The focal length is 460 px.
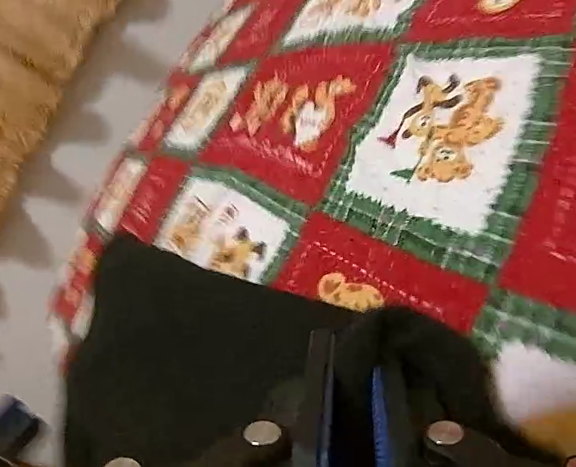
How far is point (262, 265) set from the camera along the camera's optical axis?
0.672 feet

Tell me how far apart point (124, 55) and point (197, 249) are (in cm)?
119.8

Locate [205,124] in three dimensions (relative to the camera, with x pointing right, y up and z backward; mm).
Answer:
(-65, 84, -345)

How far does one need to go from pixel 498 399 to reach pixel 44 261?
4.588 ft

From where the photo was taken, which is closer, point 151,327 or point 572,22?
point 572,22

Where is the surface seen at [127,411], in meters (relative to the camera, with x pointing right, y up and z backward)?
(-0.083, -0.090, -0.210)

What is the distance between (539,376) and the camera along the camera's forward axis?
0.313 feet

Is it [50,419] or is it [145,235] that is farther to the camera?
[50,419]

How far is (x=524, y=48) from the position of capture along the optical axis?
5.60 inches

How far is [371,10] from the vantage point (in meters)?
0.24

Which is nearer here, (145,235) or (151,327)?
(151,327)

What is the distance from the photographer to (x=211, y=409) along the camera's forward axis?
0.17 m

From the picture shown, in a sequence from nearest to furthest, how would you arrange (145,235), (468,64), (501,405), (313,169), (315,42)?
(501,405) < (468,64) < (313,169) < (315,42) < (145,235)

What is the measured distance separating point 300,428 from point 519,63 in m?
0.14

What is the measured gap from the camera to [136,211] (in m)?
0.37

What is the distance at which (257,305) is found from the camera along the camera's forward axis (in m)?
0.19

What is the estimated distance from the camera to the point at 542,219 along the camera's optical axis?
113 millimetres

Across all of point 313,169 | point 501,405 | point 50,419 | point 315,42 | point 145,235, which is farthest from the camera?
point 50,419

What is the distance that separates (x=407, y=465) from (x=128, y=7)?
1427 mm

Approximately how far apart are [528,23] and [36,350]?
1.54 meters

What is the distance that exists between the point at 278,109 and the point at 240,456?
223mm

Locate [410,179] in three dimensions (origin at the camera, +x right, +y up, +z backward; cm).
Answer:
(4.4, 2.0, -16.0)

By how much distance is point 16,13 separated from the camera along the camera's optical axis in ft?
3.19
